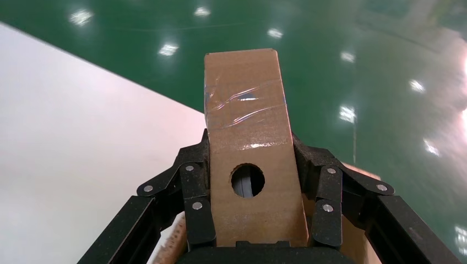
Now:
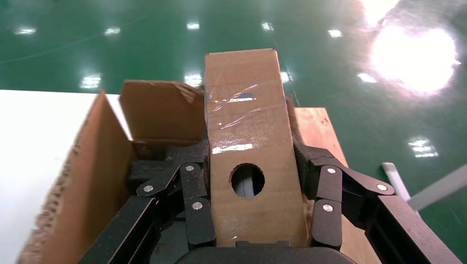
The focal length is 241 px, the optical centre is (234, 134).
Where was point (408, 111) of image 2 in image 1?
out of view
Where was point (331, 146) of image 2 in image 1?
hidden
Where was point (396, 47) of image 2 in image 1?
out of view
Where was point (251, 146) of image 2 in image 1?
moved
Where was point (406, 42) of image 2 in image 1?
out of view
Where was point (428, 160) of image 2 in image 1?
out of view
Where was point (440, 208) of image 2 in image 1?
out of view
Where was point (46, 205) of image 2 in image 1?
[171, 237]
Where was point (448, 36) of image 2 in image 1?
out of view
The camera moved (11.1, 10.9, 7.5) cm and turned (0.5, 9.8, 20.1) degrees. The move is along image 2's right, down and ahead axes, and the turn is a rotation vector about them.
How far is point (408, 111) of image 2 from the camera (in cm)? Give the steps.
In image 1: out of view, so can't triangulate
Estimated depth ≈ 175.3 cm
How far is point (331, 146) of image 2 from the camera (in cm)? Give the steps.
In image 1: hidden, so can't triangulate
Estimated depth ≈ 134.3 cm
